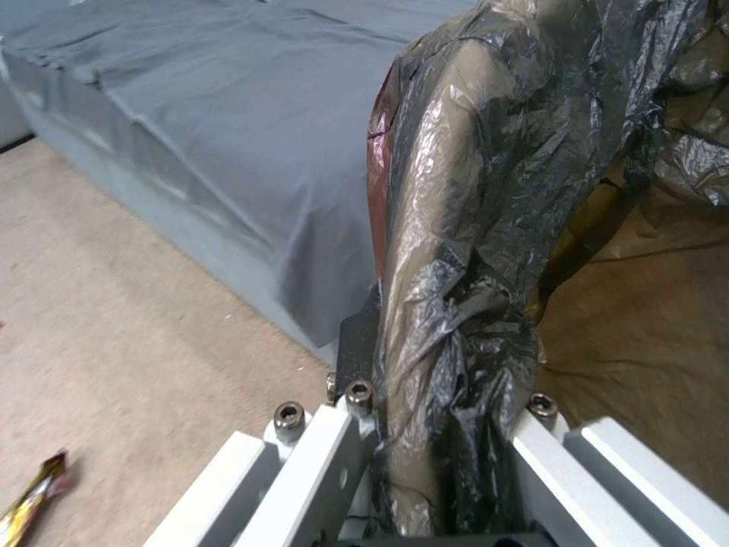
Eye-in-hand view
The depth at the spot at pixel (100, 77) is 0.641 m.
Along the camera's viewing axis, the spot at pixel (50, 155) is 1.163 m out.
Looking at the spot at pixel (254, 321) and the spot at pixel (106, 222), the one further back is the spot at pixel (106, 222).
The spot at pixel (119, 219) and the spot at pixel (100, 77) sit about 0.363 m from each other.
